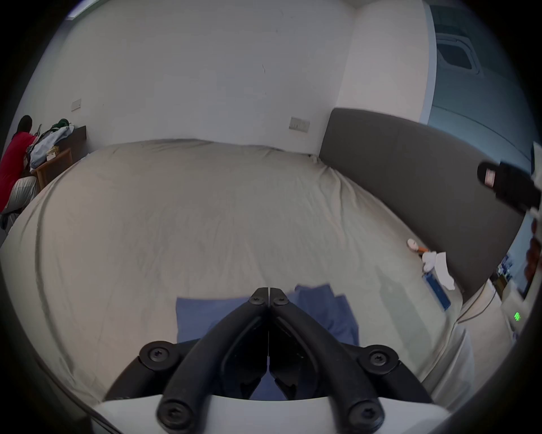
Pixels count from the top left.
Of the spot at pixel [197, 278] and the spot at pixel [389, 174], which sits deeper in the scene?
A) the spot at pixel [197, 278] B) the spot at pixel [389, 174]
Answer: B
Could you estimate how far the spot at pixel [349, 201] is from the camera?
A) 36.2 cm B) 120.1 cm C) 66.0 cm
Answer: C
Work out how much farther the spot at pixel [325, 106] lies from the camera than the spot at pixel [192, 228] does.
A) 125.8 cm B) 79.5 cm
Answer: B
